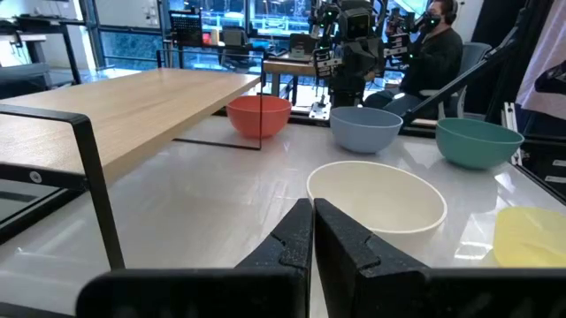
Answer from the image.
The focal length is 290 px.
Now determine: pixel <361, 253> or pixel <175, 243>, which is farther from the camera?
[A] pixel <175, 243> [B] pixel <361, 253>
A
Find which of pixel <467, 235> and pixel <136, 124> lies farther from the camera.
[A] pixel <136, 124> [B] pixel <467, 235>
B
What's the distance from my viewpoint to pixel <462, 192>?
[A] 0.764 m [B] 0.500 m
B
